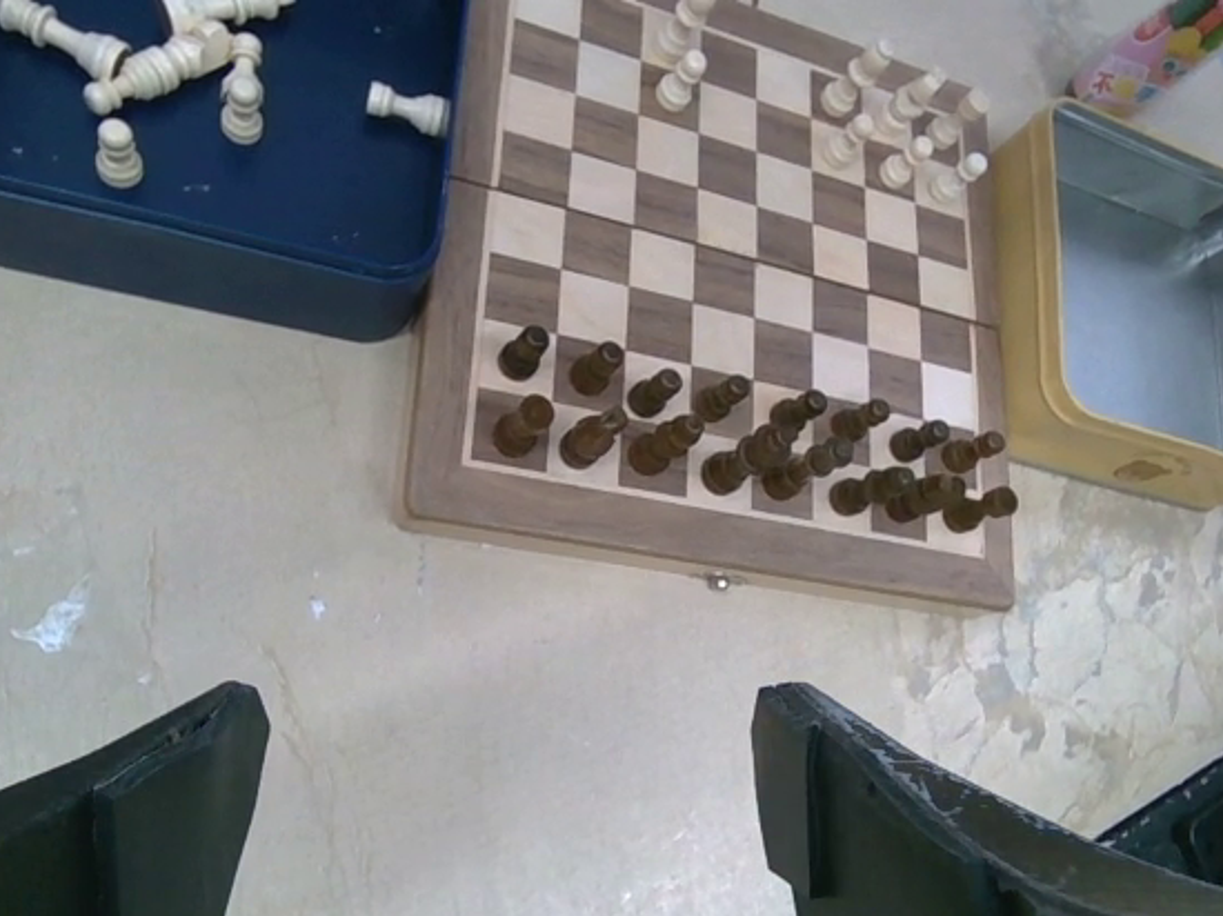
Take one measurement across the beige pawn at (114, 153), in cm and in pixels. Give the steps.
Actual size ≈ 2.5 cm
Edge pixels: (104, 120), (126, 188)
Apparent size = √((126 - 104)² + (188 - 120)²) = 71 px
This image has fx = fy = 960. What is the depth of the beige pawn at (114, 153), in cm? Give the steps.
Distance = focal length · actual size / apparent size = 960 · 2.5 / 71 = 33.8 cm
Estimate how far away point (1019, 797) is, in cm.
45.5
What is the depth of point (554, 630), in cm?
39.0
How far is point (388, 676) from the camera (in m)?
0.36
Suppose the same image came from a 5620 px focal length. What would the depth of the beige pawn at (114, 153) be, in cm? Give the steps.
Distance = focal length · actual size / apparent size = 5620 · 2.5 / 71 = 197.9 cm
